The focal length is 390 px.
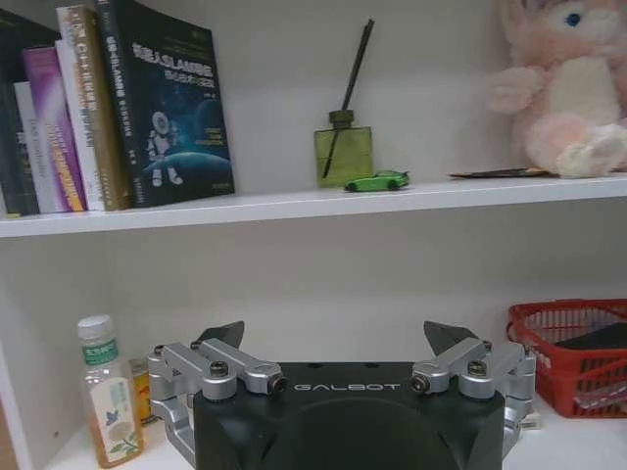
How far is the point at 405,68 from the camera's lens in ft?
2.005

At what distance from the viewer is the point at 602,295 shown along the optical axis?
67.3 cm

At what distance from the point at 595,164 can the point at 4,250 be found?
0.723 meters

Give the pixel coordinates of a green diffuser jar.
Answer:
[343,155]

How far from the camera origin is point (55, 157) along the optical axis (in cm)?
49.1

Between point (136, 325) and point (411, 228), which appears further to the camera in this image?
point (136, 325)

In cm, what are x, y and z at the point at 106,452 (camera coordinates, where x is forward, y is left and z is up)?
(51.0, 27.9, -28.3)

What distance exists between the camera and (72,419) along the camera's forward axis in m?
0.592

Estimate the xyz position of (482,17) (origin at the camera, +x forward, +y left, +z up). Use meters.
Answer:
(0.591, -0.257, 0.345)

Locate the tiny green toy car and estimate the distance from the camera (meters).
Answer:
(377, 180), 0.466 meters

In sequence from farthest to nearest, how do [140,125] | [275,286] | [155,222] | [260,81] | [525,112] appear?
[275,286] > [260,81] > [525,112] > [140,125] > [155,222]

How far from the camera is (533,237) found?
2.155 feet

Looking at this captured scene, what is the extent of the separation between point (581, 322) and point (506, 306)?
0.131m

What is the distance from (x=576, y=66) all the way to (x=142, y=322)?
2.630 ft

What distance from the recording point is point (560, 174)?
462mm

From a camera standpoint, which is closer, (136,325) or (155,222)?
(155,222)

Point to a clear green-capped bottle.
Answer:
(107,393)

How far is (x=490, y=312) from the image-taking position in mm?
686

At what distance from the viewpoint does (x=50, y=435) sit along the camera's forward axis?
21.43 inches

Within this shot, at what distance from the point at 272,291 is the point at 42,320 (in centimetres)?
34.7
